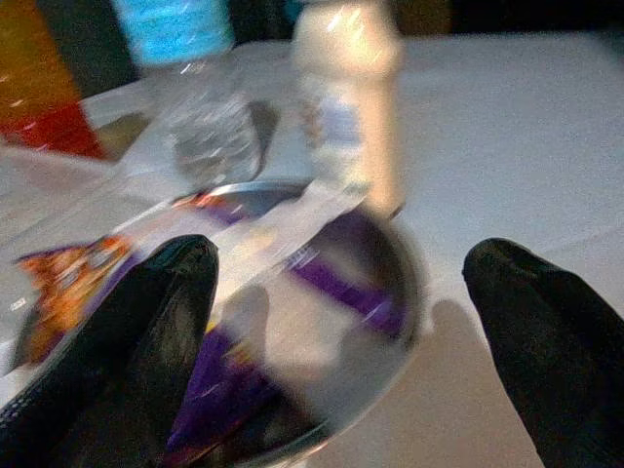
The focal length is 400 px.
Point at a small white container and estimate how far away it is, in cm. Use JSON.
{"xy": [347, 54], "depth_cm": 17.1}
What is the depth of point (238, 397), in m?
0.128
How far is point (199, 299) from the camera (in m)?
0.084
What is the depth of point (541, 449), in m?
0.072
